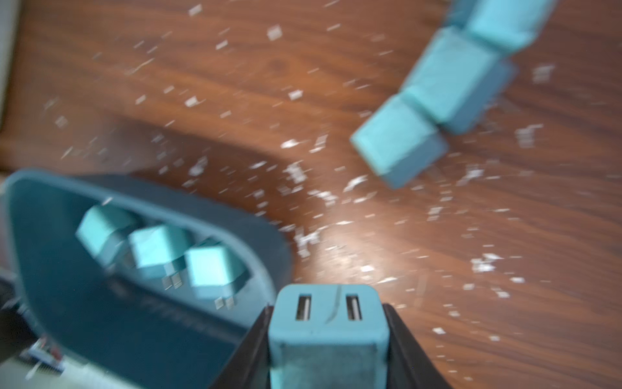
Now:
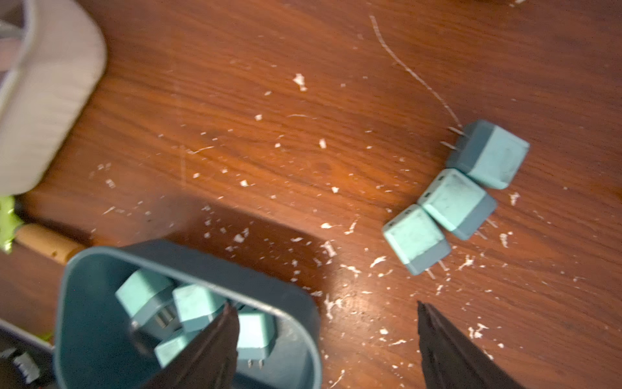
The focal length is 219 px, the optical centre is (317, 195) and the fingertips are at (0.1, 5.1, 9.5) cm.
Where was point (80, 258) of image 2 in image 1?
[13, 182]
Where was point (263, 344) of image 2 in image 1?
[227, 280]
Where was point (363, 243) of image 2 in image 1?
[336, 162]
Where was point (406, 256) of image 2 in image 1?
[383, 163]
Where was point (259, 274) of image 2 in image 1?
[216, 205]
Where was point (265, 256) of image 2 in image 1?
[225, 189]
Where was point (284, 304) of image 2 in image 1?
[238, 229]
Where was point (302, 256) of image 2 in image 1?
[266, 185]
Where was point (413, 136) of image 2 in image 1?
[390, 1]
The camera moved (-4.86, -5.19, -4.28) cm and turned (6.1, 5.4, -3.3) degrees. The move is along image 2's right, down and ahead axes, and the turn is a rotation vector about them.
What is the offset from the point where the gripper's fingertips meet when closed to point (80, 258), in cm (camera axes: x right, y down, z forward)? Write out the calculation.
Match in image 1: (13, 182)
Lens distortion: small
With the camera's turn undone = (13, 182) rotated by (-6.1, -5.4, 3.3) degrees = (-54, 184)
Shift in x = -54 - 80 = -134 px
Pixels from centre = -54 - 317 = -371 px
Depth = (focal length × move right - pixels from centre × move ahead) / shift = (219 × (-4.86) - (-371) × (-4.28)) / (-134) = (-1064.34 - 1587.88) / (-134) = -2652.22 / (-134) = 19.8 cm
Right of the camera ≈ -21.7 cm
Down from the camera ≈ 5.3 cm
From the fingertips = (right, down, depth) - fingertips = (-21.7, 5.3, 19.8) - (0.1, 5.1, 9.5) = (-21.8, 0.2, 10.3) cm
Is that point where the fingertips would close? no
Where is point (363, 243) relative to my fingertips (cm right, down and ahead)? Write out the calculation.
Match in image 1: (336, 162)
Lens distortion: small, but non-square pixels can throw off triangulation
Estimated depth ≈ 22.3 cm
Right of the camera ≈ 4.7 cm
Down from the camera ≈ 4.5 cm
From the fingertips = (right, down, depth) - fingertips = (4.7, 4.5, 22.3) - (0.1, 5.1, 9.5) = (4.6, -0.6, 12.8) cm
Is that point where the fingertips would close? no
